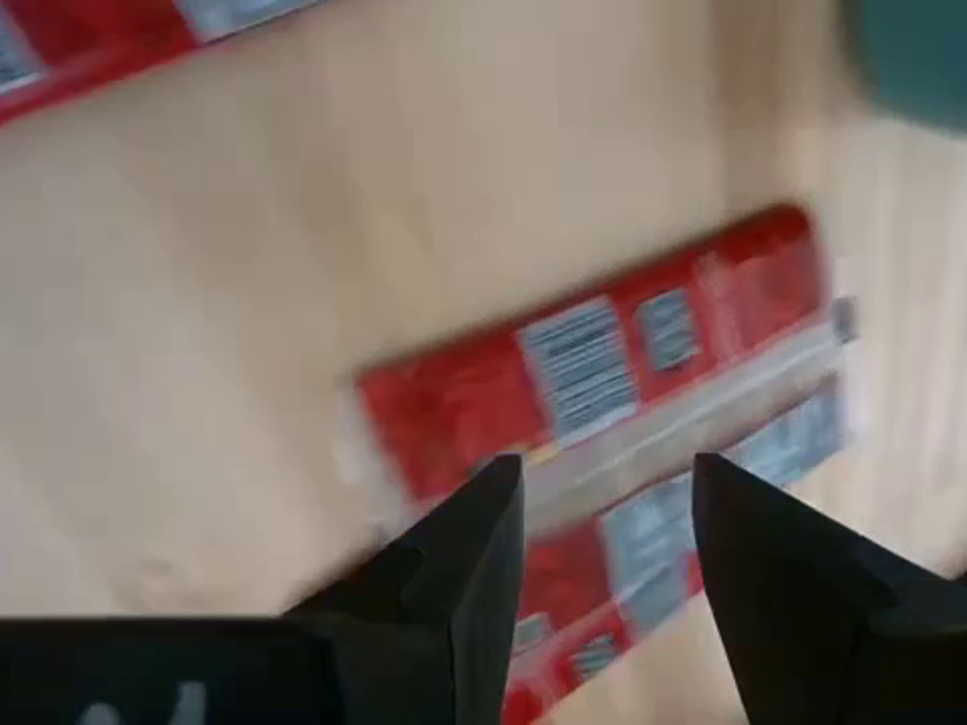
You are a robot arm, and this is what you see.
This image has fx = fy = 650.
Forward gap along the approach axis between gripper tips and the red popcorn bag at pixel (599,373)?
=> 0.093 m
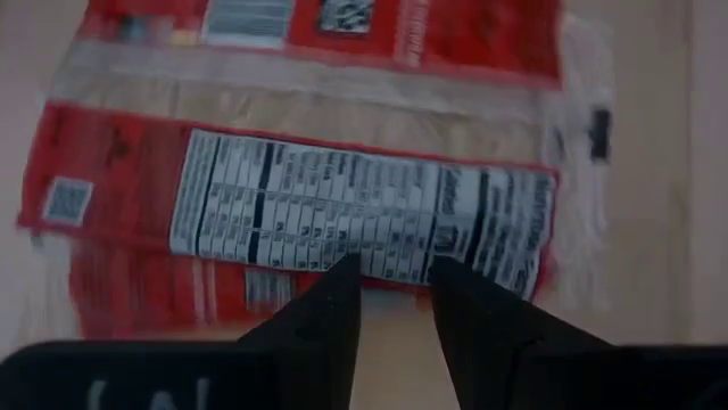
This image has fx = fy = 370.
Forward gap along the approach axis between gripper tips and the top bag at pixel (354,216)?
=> 0.007 m
